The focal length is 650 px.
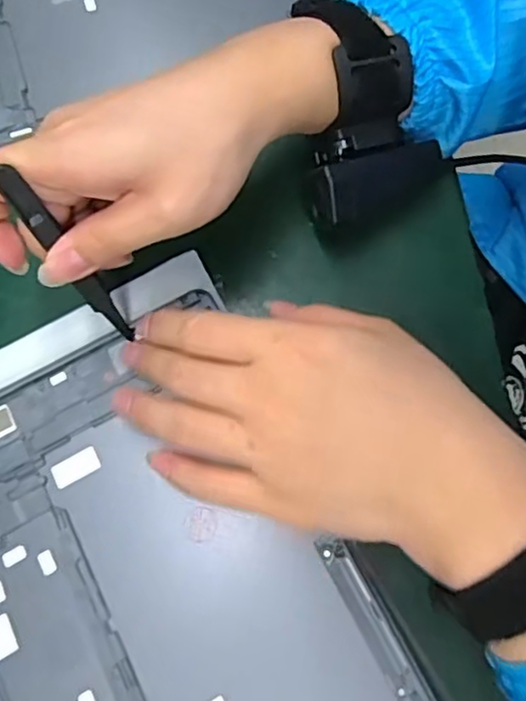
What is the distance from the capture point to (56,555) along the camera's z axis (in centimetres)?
31.1

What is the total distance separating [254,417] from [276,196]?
0.145 metres

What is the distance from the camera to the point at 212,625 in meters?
0.305

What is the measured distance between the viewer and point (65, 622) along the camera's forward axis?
0.305m

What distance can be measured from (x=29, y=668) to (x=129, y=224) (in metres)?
0.193

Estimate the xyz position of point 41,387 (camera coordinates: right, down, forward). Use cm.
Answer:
(-10.6, 1.6, 32.6)

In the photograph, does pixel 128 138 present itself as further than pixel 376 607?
No

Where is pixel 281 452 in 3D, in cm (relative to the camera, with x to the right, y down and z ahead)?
(0.7, 3.6, 24.7)

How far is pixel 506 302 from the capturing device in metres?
0.437

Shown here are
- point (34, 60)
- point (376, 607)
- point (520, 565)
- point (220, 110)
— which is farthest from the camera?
point (34, 60)

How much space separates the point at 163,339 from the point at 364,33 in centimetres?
16.1

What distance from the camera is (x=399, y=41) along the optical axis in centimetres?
27.1

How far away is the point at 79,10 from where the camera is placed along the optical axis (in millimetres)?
371

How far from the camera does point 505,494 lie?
0.227 m

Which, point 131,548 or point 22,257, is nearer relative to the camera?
point 22,257

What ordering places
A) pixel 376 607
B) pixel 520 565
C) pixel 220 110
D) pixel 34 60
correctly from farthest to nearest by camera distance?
pixel 34 60 > pixel 376 607 > pixel 220 110 > pixel 520 565

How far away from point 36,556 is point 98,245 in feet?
0.472

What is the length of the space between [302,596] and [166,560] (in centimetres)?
6.2

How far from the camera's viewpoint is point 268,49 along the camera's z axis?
0.878 feet

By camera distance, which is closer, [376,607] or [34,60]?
[376,607]

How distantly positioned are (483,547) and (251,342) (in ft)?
0.356

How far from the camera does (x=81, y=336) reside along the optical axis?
32.8 centimetres

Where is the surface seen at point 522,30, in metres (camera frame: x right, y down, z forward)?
(0.123, -0.151, 0.285)
